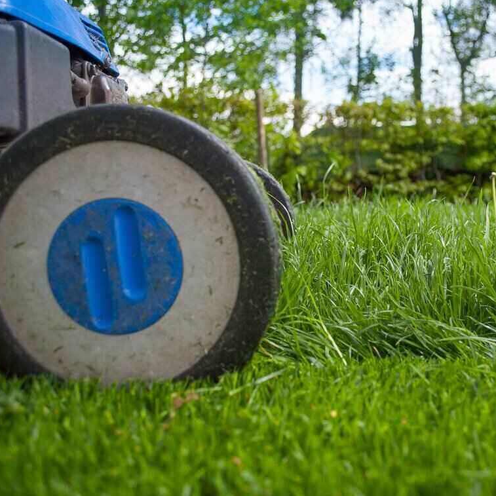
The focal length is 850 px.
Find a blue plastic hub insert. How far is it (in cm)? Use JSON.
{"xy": [115, 267], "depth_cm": 53.7}
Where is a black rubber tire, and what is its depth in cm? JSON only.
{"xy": [156, 137], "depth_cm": 53.6}
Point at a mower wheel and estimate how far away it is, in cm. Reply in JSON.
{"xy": [118, 251], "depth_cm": 53.6}
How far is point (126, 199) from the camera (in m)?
0.540
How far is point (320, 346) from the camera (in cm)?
64.2
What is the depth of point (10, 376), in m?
0.545
